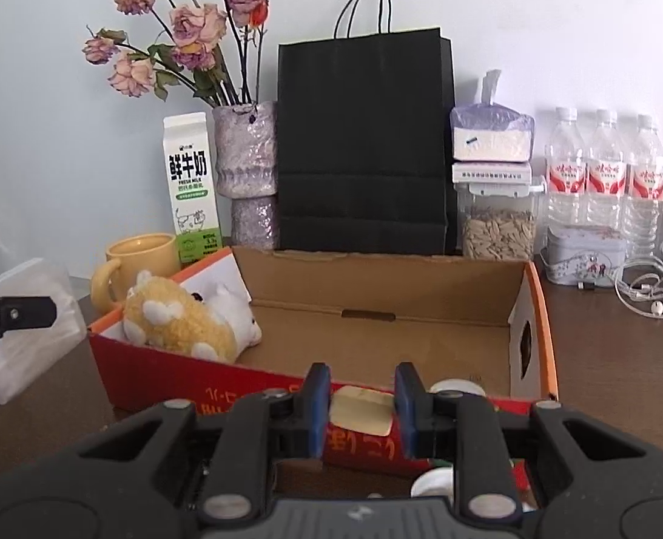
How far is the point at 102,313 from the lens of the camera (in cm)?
48.8

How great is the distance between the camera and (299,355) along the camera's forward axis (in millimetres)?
415

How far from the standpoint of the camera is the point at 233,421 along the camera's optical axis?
81 millimetres

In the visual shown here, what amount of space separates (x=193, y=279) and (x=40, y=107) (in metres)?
1.01

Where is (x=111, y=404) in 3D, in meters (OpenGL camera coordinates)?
(-0.191, -0.115, -0.344)

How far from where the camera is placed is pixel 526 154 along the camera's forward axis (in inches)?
20.04

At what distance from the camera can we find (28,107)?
41.36 inches

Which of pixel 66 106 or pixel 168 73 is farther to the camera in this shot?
pixel 66 106

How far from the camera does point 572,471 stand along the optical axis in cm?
5.9

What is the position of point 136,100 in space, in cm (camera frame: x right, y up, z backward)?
(-43.3, 36.6, -87.6)

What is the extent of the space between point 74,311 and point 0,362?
68mm

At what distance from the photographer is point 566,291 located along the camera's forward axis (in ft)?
1.67

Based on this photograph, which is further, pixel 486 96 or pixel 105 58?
pixel 105 58

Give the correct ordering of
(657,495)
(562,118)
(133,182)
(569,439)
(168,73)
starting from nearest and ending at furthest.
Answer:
(657,495)
(569,439)
(562,118)
(168,73)
(133,182)

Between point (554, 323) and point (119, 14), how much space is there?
40.99 inches

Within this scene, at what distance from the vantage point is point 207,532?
51 millimetres

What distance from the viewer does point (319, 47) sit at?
60.1 cm

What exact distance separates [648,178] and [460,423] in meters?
0.62

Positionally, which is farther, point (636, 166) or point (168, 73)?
point (168, 73)

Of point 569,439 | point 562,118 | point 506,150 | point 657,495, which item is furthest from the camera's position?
point 562,118

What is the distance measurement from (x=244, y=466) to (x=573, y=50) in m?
0.70

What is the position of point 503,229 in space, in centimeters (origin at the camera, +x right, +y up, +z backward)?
(22.4, 5.2, -55.8)

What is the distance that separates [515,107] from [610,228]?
0.23m
